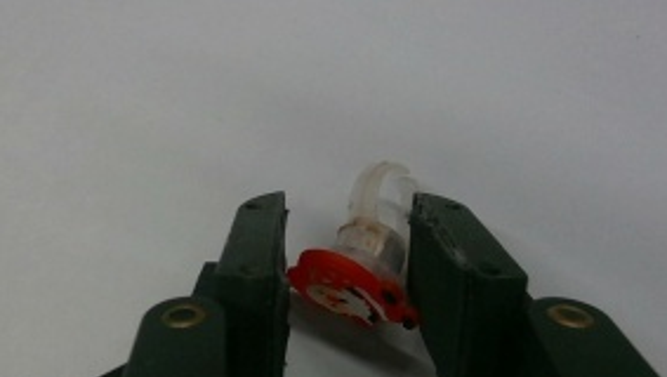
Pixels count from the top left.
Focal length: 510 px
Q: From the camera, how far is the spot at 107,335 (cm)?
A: About 10.8 cm
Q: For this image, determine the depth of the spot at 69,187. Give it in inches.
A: About 4.9 in
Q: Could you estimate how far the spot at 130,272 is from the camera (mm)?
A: About 114 mm
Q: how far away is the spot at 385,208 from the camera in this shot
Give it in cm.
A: About 9.5 cm
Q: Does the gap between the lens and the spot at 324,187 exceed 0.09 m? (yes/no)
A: Yes
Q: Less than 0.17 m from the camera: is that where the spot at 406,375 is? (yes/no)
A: Yes
